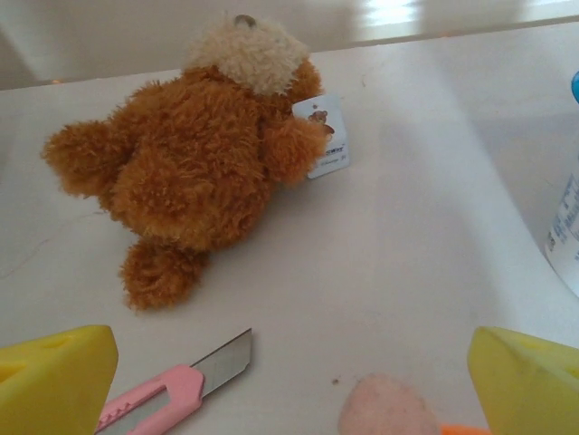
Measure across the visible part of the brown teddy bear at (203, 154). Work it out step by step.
True span ≈ 10.4 cm
Edges: (155, 83), (253, 228)
Span in pixels = √((253 - 155)² + (228 - 83)²) = 175 px
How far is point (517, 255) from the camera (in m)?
0.189
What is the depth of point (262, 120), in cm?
21.5
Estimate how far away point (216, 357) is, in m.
0.179
